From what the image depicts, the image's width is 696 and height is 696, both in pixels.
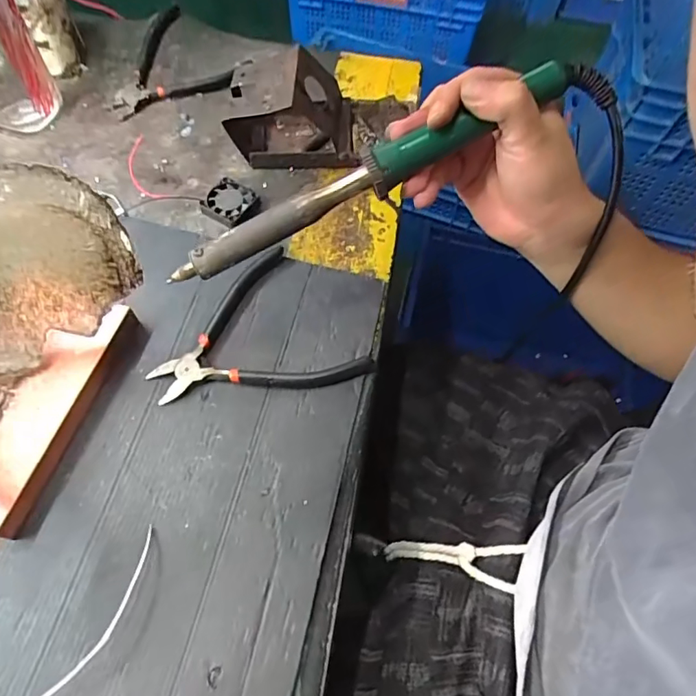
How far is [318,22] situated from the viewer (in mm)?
1543

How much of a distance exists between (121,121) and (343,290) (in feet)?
0.954

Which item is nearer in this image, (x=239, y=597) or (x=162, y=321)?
(x=239, y=597)

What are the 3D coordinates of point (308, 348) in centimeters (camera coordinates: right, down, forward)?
(-3.1, 0.0, 41.1)

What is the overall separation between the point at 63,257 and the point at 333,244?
0.697 feet

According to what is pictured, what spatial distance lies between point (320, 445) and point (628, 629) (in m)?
0.219

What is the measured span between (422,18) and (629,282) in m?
1.378

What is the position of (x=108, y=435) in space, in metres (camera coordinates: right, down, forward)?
(-0.167, 0.061, 0.370)

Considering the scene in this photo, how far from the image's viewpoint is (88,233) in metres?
0.319

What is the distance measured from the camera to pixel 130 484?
1.169 feet

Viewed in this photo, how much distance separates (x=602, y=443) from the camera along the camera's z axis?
1.594 feet

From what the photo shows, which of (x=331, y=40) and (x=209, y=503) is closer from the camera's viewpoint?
(x=209, y=503)

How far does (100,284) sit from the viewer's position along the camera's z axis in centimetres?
35.7

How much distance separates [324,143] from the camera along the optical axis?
0.505 m

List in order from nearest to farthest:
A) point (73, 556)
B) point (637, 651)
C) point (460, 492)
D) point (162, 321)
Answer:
point (637, 651)
point (73, 556)
point (162, 321)
point (460, 492)

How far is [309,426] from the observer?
384 mm

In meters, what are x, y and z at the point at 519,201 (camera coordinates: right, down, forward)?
(0.105, -0.090, 0.324)

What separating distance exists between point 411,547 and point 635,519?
182mm

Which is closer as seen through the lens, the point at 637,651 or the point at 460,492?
the point at 637,651

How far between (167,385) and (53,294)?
3.81 inches

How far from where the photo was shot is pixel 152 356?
0.400m

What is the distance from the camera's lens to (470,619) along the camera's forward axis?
0.411 metres

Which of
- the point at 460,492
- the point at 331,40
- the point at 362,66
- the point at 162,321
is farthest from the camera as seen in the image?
the point at 331,40
